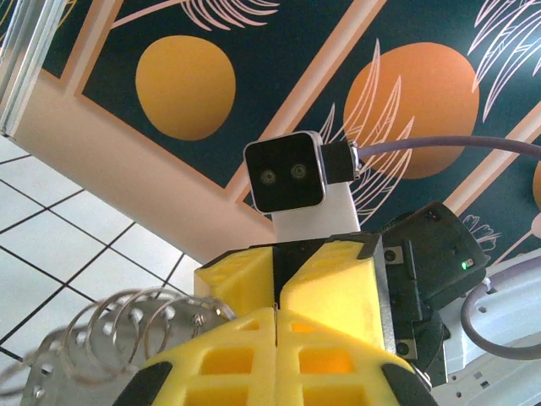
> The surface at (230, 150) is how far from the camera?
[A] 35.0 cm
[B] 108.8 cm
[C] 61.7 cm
[C]
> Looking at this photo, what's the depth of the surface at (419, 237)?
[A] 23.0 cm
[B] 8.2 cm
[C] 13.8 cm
[A]
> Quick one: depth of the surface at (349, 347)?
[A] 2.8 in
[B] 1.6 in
[A]
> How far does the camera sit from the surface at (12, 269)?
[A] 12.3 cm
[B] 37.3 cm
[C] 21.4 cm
[B]
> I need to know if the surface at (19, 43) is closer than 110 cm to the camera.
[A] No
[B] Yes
[B]
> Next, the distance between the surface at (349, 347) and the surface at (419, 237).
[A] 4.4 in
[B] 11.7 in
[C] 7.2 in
[C]
